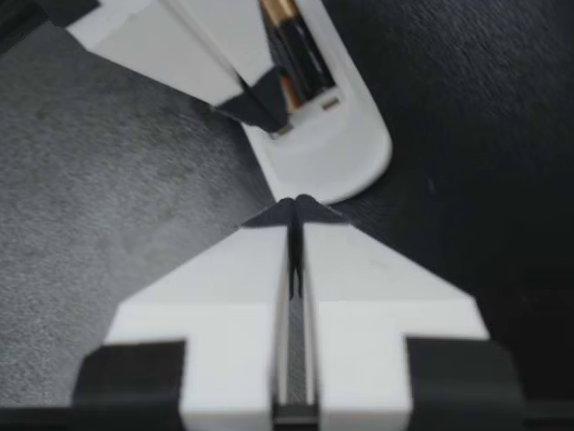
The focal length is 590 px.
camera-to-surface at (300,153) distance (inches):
9
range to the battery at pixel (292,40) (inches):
9
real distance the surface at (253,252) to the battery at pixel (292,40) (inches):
6
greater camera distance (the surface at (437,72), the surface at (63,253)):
surface at (63,253)
